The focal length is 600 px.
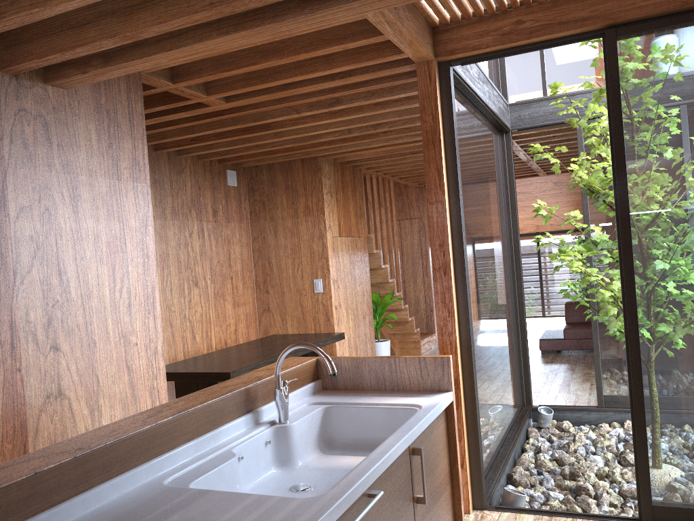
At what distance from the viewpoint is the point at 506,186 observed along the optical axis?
4.90 metres

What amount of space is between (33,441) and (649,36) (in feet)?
9.90

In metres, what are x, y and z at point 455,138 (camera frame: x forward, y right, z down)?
(3.05, 0.50, -0.64)

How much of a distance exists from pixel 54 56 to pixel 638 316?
2.59 meters

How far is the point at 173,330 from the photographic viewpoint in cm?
478

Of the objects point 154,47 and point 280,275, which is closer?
point 154,47

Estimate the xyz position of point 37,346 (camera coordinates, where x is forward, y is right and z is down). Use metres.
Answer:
(2.23, -1.18, 0.31)

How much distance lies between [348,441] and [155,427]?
0.81 meters

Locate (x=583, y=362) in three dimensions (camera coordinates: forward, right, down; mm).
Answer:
(6596, 2492, 1082)

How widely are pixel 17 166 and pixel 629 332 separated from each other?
2.62 metres

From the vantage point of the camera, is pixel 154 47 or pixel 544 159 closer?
pixel 154 47

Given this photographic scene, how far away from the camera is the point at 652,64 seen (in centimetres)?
267

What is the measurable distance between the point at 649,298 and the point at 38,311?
8.37 ft

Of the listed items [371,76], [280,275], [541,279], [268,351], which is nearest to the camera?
[371,76]

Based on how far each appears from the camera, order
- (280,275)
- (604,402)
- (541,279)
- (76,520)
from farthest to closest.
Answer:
(541,279)
(280,275)
(604,402)
(76,520)

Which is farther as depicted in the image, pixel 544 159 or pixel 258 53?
pixel 544 159

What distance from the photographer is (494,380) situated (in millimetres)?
3906

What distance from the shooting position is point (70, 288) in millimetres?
2378

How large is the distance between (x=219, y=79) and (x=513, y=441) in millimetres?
2957

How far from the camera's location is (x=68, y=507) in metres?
1.31

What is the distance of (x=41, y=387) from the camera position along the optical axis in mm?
2229

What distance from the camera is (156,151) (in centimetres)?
471

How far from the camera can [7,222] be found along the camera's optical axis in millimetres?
2153
